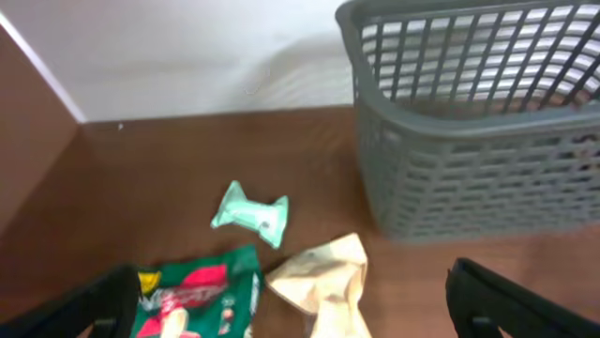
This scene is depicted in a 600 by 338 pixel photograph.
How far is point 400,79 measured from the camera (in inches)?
20.42

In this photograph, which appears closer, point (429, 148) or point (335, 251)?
point (429, 148)

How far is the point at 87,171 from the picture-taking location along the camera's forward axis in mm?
633

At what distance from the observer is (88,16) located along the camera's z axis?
22.61 inches

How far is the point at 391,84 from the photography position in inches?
20.59

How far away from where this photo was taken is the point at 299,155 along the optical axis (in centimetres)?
62.2

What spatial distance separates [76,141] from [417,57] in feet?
2.476

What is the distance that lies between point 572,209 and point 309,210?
364 millimetres

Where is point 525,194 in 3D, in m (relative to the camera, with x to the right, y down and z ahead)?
(0.263, 0.029, 0.355)

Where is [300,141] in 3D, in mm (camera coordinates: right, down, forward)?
(-3, -61, 651)

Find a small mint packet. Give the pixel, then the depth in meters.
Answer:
(249, 215), 0.483 meters

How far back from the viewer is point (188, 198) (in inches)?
22.26

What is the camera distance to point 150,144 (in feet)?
2.226

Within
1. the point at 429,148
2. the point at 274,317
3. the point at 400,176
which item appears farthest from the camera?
the point at 274,317

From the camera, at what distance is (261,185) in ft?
1.886

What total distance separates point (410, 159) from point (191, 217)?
1.291 feet

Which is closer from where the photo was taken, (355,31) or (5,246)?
(355,31)

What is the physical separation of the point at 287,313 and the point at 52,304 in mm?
390

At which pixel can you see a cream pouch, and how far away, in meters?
(327, 281), 0.396 meters
